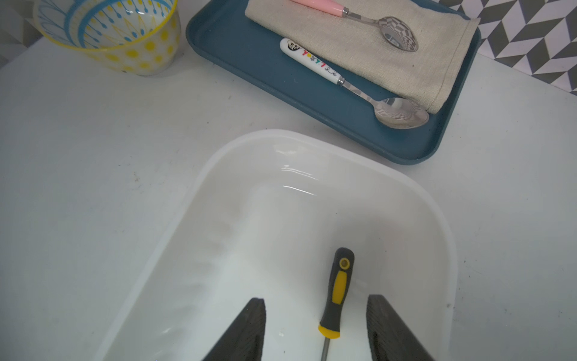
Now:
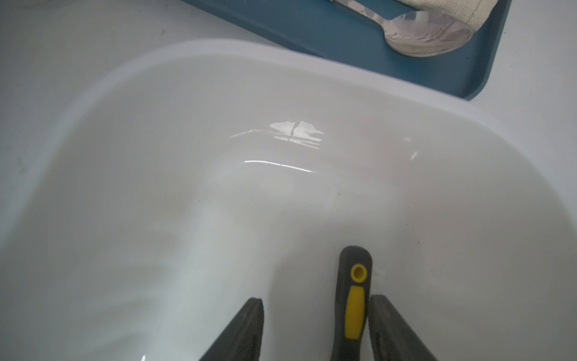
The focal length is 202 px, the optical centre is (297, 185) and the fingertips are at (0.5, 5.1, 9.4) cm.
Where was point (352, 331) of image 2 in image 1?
[336, 299]
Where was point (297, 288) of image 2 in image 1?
[305, 269]
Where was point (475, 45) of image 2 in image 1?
[435, 121]
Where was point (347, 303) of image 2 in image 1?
[335, 281]
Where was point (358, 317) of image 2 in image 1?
[341, 291]
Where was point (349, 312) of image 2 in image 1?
[336, 287]
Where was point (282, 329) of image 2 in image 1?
[294, 294]
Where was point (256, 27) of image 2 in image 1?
[292, 102]
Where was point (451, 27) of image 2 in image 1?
[417, 112]
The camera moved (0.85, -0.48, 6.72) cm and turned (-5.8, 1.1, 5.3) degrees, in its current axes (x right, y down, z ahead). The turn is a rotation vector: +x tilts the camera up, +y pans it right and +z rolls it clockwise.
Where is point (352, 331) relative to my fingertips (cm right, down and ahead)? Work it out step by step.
Same point in image 1: (336, 299)
Lens distortion: small
Corrected for the turn = (336, 299) rotated by (5.8, -1.1, -5.3) degrees = (339, 269)
Disparity in y = 269 - 331 = -62 px
Pixels from centre = 269 - 185 = 84 px
Depth = (focal length * move down - pixels from centre * move ahead) / disparity = (202 * (-0.48) - 84 * 6.72) / (-62) = (-96.96 - 564.48) / (-62) = -661.44 / (-62) = 10.7 cm
Right of the camera: about 2.8 cm
Down from the camera: about 7.2 cm
Offset = (right, down, depth) - fingertips = (2.8, 7.2, 10.7) - (0.5, 5.1, 9.4) = (2.3, 2.1, 1.3) cm
Would closing now pinch that exact spot? no
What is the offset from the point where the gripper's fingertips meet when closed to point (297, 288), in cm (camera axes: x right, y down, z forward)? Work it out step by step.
Same point in image 1: (305, 269)
Lens distortion: small
Corrected for the turn = (305, 269) rotated by (5.8, -1.1, -5.3) degrees = (307, 245)
Disparity in y = 245 - 288 = -43 px
Pixels from centre = 245 - 185 = 60 px
Depth = (focal length * move down - pixels from centre * move ahead) / disparity = (202 * (-0.48) - 60 * 6.72) / (-43) = (-96.96 - 403.2) / (-43) = -500.16 / (-43) = 11.6 cm
Right of the camera: about -0.1 cm
Down from the camera: about 5.5 cm
Offset = (right, down, depth) - fingertips = (-0.1, 5.5, 11.6) - (0.5, 5.1, 9.4) = (-0.6, 0.4, 2.2) cm
Would closing now pinch that exact spot? no
